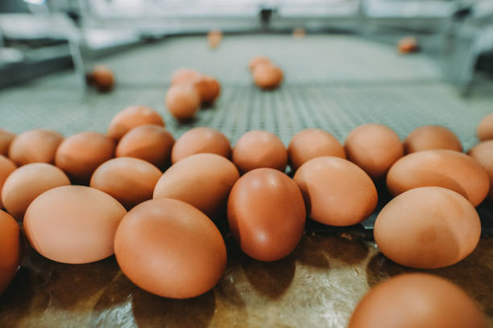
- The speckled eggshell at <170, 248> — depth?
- approx. 15.1 cm
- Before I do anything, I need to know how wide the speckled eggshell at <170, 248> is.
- approx. 4.6 cm
